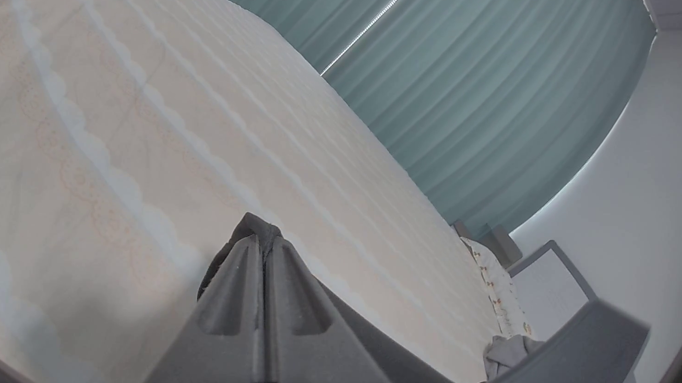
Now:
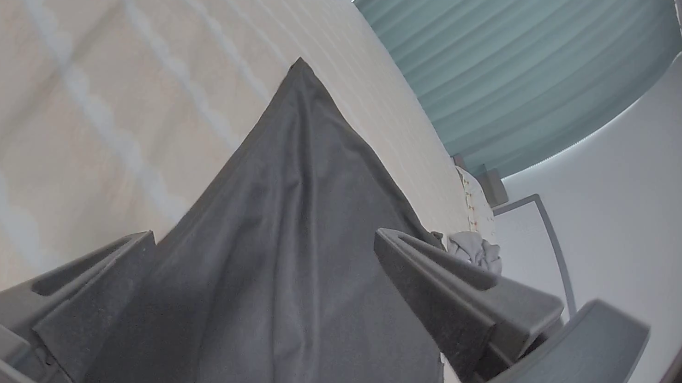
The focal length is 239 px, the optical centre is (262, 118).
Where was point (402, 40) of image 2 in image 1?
[381, 109]
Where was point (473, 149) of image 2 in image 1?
[474, 211]
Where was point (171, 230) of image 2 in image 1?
out of view
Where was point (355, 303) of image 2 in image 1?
out of view
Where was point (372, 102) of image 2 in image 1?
[375, 230]
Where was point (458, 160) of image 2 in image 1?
[460, 228]
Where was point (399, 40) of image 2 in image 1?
[379, 110]
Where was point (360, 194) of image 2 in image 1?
out of view
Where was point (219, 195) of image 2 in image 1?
out of view
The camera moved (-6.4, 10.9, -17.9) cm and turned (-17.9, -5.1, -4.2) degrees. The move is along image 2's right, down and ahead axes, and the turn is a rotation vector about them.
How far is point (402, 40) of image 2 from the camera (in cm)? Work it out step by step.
In image 1: (381, 109)
Lens distortion: too large to triangulate
Estimated depth ~ 133.9 cm
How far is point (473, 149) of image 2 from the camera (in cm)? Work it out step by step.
In image 1: (474, 211)
Lens distortion: too large to triangulate
Estimated depth ~ 136.3 cm
